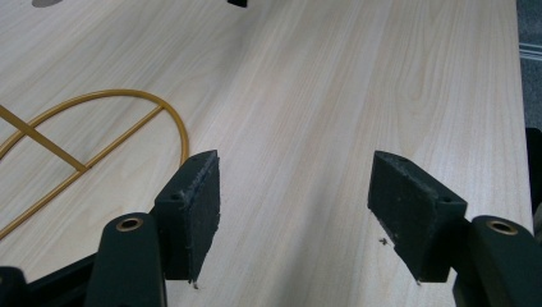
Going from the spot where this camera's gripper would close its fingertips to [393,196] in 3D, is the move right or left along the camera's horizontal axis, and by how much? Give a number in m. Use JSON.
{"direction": "right", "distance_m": 0.029}

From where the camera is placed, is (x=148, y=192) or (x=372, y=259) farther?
(x=148, y=192)

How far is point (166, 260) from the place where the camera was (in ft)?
0.239

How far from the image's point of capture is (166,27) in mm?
289

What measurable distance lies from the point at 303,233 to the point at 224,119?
0.345 ft

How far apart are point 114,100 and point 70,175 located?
7.4cm

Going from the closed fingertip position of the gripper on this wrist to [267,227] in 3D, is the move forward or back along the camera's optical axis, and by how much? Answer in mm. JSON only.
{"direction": "forward", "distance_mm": 54}

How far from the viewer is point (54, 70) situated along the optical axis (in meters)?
0.268

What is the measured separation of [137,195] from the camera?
7.33 inches

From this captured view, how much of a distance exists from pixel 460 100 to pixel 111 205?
10.15 inches

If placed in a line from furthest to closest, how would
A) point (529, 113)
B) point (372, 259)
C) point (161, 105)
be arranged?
point (529, 113) → point (161, 105) → point (372, 259)

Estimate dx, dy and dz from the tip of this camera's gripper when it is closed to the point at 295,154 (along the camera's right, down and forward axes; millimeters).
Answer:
(7, -6, 79)

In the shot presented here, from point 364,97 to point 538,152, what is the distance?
241 millimetres

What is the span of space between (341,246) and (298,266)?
2.7cm

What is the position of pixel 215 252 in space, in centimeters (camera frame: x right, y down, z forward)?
(-3.2, 5.8, 16.1)

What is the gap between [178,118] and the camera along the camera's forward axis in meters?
0.216

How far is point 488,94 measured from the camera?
7.97 inches

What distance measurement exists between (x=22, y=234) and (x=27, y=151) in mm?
72

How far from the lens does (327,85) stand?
22.2 centimetres

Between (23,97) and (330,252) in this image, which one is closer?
(330,252)

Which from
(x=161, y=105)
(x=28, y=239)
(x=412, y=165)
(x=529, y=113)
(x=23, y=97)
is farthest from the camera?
(x=529, y=113)

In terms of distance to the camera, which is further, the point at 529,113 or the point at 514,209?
the point at 529,113

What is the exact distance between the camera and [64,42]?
0.961 feet

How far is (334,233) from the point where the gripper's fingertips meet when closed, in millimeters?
68

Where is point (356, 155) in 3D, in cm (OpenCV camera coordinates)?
(5.8, 0.2, 18.6)

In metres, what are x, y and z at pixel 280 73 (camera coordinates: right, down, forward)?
(0.009, -0.067, 0.235)

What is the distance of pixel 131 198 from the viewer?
0.607 feet
